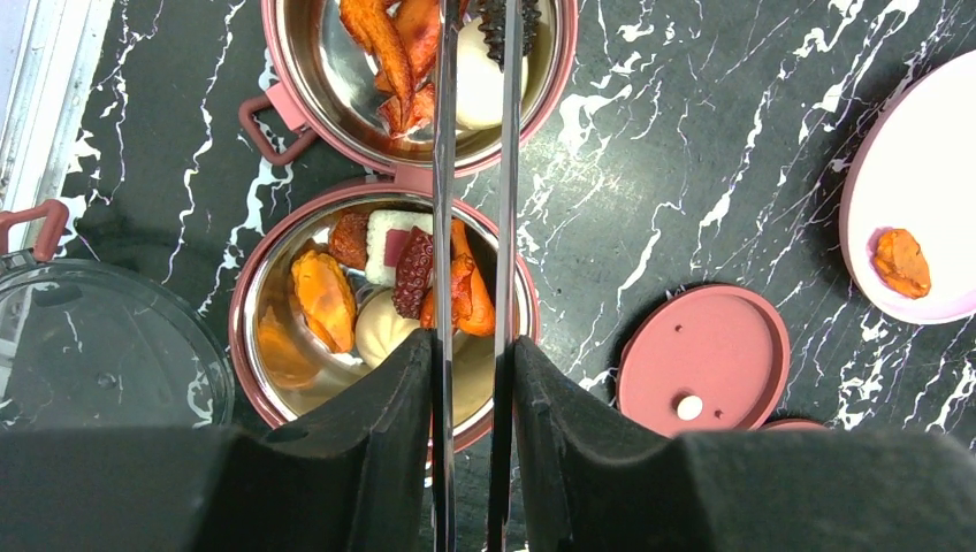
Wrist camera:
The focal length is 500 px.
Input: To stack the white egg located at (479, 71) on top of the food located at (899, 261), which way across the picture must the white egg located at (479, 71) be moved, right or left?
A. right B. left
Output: A.
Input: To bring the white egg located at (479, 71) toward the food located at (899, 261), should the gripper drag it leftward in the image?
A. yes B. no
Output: B.
